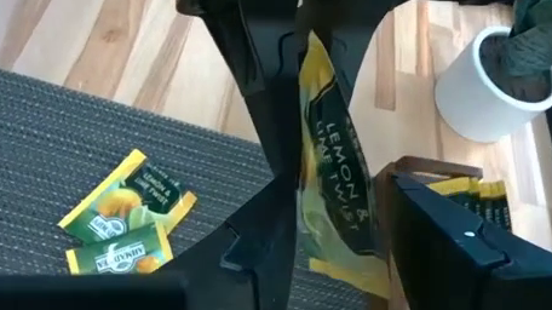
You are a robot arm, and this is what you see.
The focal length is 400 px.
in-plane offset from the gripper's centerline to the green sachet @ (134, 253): 138 mm left, then 131 mm down.
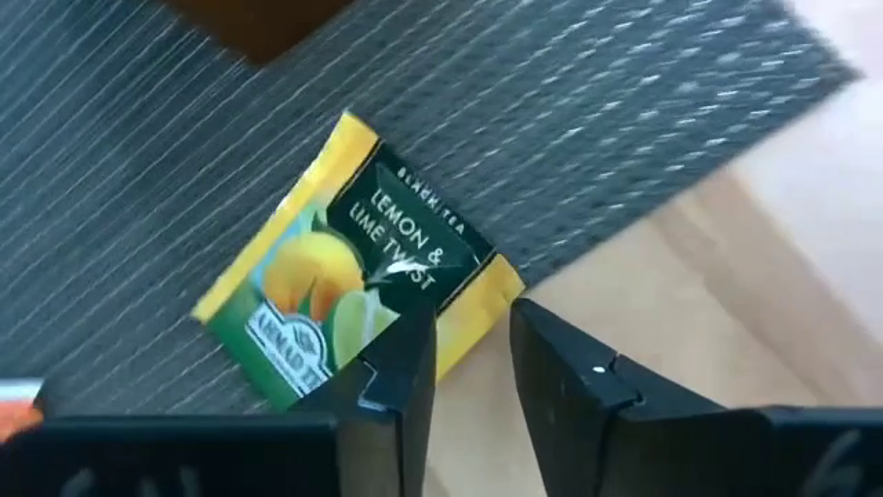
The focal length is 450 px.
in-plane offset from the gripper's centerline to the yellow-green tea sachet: 31 mm left, then 12 mm up.
